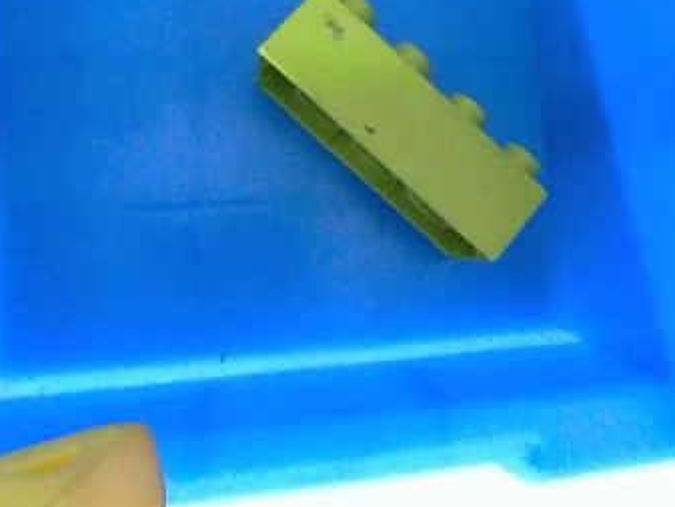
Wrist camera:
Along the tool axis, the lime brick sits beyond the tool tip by 0.078 meters.
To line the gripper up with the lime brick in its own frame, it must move 0.011 meters up.
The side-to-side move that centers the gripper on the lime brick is 0.010 meters left.
